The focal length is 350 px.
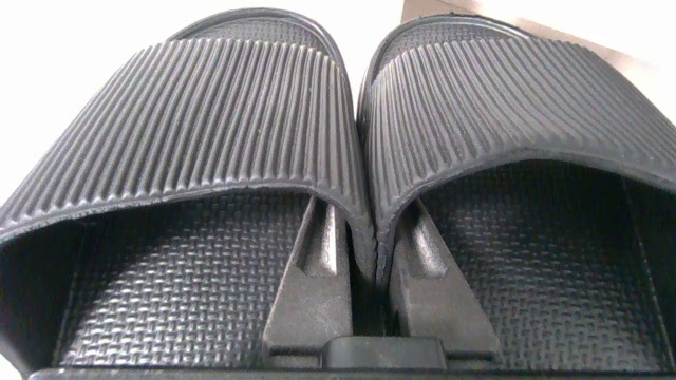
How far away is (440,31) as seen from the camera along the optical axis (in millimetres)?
149

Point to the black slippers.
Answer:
(243, 116)

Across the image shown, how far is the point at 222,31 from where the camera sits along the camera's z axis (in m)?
0.14

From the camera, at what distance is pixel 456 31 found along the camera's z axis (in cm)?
14.8

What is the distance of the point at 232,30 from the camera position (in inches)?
5.44
